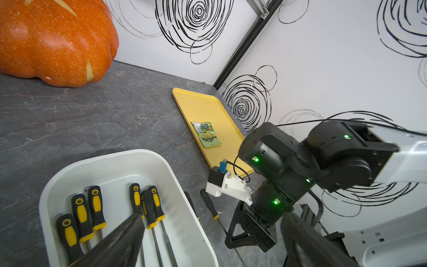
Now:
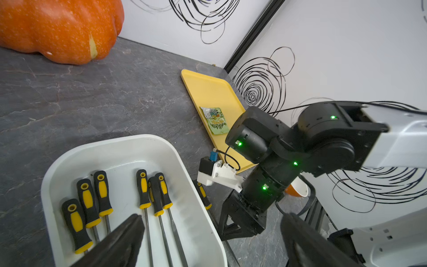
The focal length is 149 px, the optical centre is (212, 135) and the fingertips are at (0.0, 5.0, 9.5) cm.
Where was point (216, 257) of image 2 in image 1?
[208, 265]
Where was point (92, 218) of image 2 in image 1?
[86, 233]
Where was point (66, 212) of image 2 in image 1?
[61, 227]
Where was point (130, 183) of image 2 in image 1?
[123, 197]
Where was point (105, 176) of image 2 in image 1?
[99, 190]
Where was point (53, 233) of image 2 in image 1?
[50, 245]
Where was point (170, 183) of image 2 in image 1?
[163, 195]
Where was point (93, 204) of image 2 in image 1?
[87, 218]
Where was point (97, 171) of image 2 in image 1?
[91, 186]
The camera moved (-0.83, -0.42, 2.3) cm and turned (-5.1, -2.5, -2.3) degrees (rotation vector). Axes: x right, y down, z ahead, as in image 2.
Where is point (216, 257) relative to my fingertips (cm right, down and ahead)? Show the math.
In image 1: (208, 265)
Lens distortion: small
With the camera's turn undone = (208, 265) rotated by (5.1, 2.5, 2.3) degrees = (210, 243)
Parallax in y = 243 - 257 = -14 px
Pixels from centre = 243 - 135 = 108 px
Depth = (focal length * move down - pixels from centre * move ahead) / parallax = (149 * (-0.42) - 108 * 2.3) / (-14) = (-62.58 - 248.4) / (-14) = -310.98 / (-14) = 22.2 cm
Right of the camera ~ 0.6 cm
Down from the camera ~ 17.1 cm
Offset = (right, down, depth) - fingertips = (0.6, 17.1, 22.2) - (0.0, 5.0, 9.5) = (0.6, 12.1, 12.7) cm
Between the fingers? no
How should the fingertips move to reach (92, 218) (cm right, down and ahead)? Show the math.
In image 1: (86, 233)
Lens distortion: small, but non-square pixels can throw off triangulation
Depth by eye ~ 19.5 cm
Right of the camera ~ -15.6 cm
Down from the camera ~ 10.3 cm
Offset = (right, down, depth) - fingertips = (-15.6, 10.3, 19.5) - (0.0, 5.0, 9.5) = (-15.6, 5.3, 10.0) cm
Between the fingers? no
